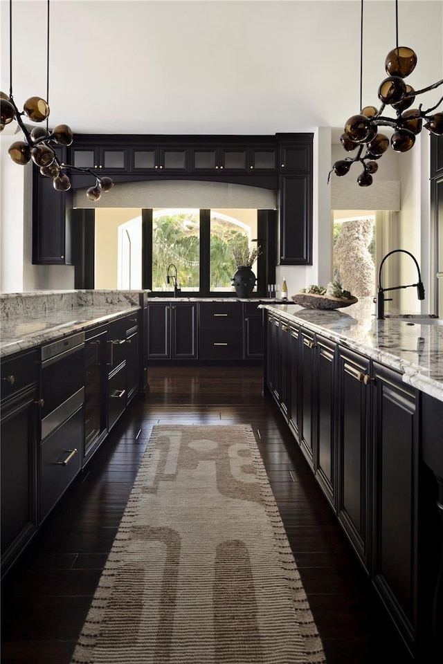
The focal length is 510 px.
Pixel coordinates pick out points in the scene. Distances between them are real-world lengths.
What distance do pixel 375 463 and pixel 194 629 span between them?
0.73 meters

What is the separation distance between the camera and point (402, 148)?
2984mm

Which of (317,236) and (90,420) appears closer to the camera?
(90,420)

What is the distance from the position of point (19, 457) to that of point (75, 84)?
181 inches

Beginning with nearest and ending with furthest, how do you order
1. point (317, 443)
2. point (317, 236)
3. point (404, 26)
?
1. point (317, 443)
2. point (404, 26)
3. point (317, 236)

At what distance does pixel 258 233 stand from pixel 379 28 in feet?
11.6

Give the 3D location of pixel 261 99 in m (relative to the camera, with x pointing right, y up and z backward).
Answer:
(0.44, 2.51, -5.54)

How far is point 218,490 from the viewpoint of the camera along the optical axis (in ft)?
8.43

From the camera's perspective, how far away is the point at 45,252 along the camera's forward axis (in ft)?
22.3

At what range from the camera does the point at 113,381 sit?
141 inches

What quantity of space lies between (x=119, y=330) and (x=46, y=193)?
379 cm

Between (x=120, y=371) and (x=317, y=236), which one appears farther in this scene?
(x=317, y=236)

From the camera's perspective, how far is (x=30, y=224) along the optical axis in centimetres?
670

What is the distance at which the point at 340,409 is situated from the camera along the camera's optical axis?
209 centimetres

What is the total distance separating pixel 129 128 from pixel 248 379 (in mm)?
3514

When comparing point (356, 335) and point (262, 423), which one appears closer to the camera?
point (356, 335)

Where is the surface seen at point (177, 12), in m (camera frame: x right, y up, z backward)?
(-0.34, 2.45, -3.92)

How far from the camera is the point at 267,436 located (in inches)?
141

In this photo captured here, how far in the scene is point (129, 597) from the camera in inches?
65.2

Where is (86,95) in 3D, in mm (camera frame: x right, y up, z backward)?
(-1447, 2528, -5492)

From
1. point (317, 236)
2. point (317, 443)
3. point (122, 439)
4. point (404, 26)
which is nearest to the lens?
point (317, 443)

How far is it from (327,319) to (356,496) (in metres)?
1.28

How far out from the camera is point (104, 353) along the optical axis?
3324 millimetres
